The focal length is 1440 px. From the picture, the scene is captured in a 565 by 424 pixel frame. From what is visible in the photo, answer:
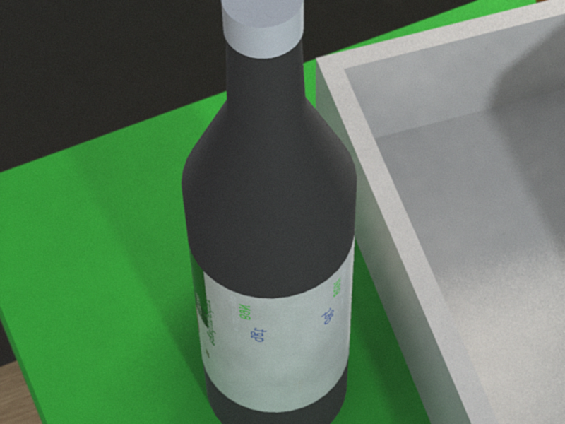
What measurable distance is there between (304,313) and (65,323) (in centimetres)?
20.0

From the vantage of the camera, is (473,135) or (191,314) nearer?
(191,314)

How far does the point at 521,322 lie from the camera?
2.599 feet

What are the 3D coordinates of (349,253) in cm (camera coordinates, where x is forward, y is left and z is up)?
(64.7, -3.0, -1.9)

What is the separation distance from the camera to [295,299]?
25.04 inches

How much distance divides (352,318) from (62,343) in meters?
0.160

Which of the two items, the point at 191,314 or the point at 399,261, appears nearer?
the point at 399,261

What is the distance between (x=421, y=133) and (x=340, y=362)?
0.651ft

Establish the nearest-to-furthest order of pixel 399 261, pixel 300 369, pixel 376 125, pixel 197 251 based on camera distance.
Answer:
pixel 197 251
pixel 300 369
pixel 399 261
pixel 376 125

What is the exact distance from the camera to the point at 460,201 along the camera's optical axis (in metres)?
0.838

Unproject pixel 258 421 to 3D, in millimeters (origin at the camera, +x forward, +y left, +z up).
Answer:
(734, 12, -106)

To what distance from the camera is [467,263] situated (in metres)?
0.815

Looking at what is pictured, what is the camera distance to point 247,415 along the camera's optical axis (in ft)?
2.401

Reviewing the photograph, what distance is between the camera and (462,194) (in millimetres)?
841

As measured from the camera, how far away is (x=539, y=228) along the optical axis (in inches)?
32.56

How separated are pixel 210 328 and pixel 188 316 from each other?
0.392ft

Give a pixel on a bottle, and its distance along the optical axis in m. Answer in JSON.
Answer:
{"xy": [270, 232], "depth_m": 0.596}

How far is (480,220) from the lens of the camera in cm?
83.1
